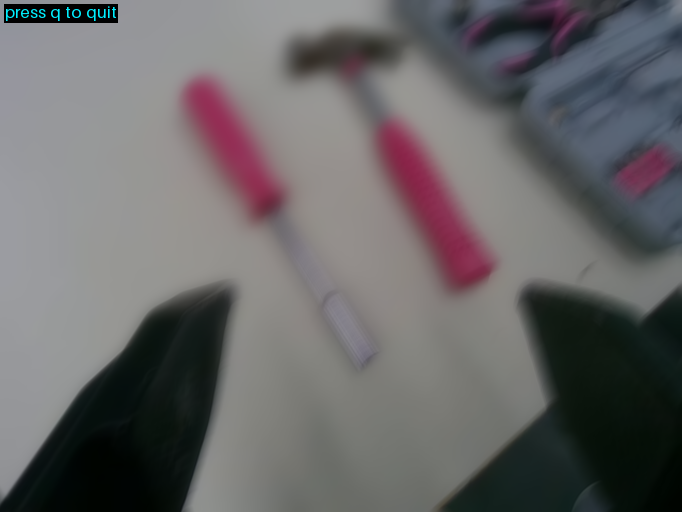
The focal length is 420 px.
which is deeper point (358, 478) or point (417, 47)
point (417, 47)

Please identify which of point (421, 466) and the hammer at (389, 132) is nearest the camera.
point (421, 466)

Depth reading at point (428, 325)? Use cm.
20.6 cm

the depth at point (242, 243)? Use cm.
20.6 cm

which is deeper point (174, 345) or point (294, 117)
point (294, 117)

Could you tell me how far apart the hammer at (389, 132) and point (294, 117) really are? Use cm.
5.6 cm

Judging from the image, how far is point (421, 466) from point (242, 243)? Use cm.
13.0 cm

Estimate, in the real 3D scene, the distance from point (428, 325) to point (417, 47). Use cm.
19.3 cm

